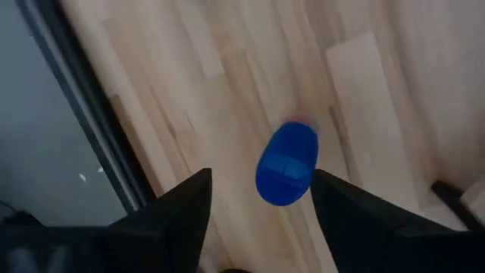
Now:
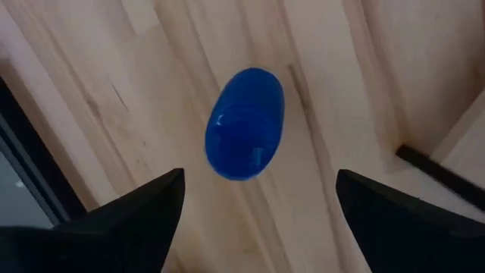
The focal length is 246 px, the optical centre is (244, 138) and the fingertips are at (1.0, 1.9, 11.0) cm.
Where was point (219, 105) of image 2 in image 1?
[267, 151]
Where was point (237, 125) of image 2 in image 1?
[280, 169]
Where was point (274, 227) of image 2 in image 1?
[311, 242]
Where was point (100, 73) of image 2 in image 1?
[178, 107]
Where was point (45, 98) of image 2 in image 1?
[138, 123]
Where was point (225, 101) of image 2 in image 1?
[271, 150]
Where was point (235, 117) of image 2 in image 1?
[278, 163]
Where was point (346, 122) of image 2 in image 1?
[381, 157]
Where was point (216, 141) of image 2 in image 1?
[264, 179]
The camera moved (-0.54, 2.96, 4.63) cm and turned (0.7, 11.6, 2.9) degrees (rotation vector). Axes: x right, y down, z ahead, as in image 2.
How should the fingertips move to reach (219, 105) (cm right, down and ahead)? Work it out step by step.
Match in image 1: (267, 151)
Lens distortion: small
Corrected for the turn = (267, 151) rotated by (-0.7, -11.6, -2.9) degrees = (218, 154)
Disparity in y = 154 - 105 = 49 px
Pixels from centre = 154 - 138 = 16 px
Depth = (focal length × move down - pixels from centre × move ahead) / disparity = (246 × 2.96 - 16 × 4.63) / 49 = (728.16 - 74.08) / 49 = 654.08 / 49 = 13.3 cm
Right of the camera = (x - centre x) × depth / focal length = (219 - 244) × 13.3 / 246 = -1.4 cm
Down from the camera = (y - centre y) × depth / focal length = (105 - 138) × 13.3 / 246 = -1.8 cm
Offset = (right, down, depth) - fingertips = (-1.4, -1.8, 13.3) - (1.0, 1.9, 11.0) = (-2.4, -3.7, 2.3) cm
If I closed now, would that point be between the fingertips? no
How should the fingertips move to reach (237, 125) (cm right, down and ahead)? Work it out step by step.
Match in image 1: (280, 169)
Lens distortion: small
Corrected for the turn = (280, 169) rotated by (-0.7, -11.6, -2.9) degrees = (232, 171)
Disparity in y = 171 - 125 = 46 px
Pixels from centre = 171 - 138 = 33 px
Depth = (focal length × move down - pixels from centre × move ahead) / disparity = (246 × 2.96 - 33 × 4.63) / 46 = (728.16 - 152.79) / 46 = 575.37 / 46 = 12.5 cm
Right of the camera = (x - centre x) × depth / focal length = (237 - 244) × 12.5 / 246 = -0.4 cm
Down from the camera = (y - centre y) × depth / focal length = (125 - 138) × 12.5 / 246 = -0.7 cm
Offset = (right, down, depth) - fingertips = (-0.4, -0.7, 12.5) - (1.0, 1.9, 11.0) = (-1.4, -2.6, 1.5) cm
If I closed now, would that point be between the fingertips? no
